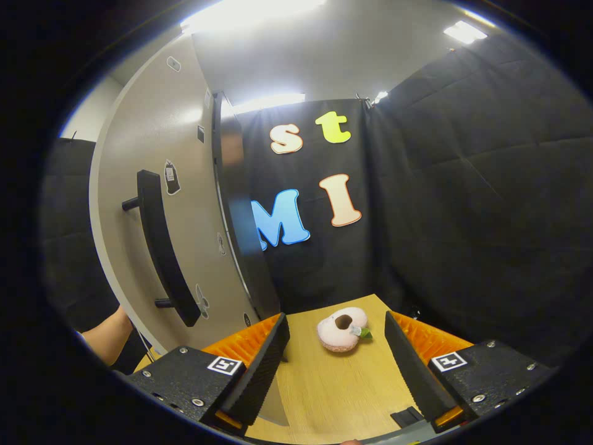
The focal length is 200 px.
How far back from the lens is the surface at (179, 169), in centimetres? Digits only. 23.7
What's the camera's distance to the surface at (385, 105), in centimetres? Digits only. 85.8
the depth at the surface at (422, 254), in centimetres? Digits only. 71.2
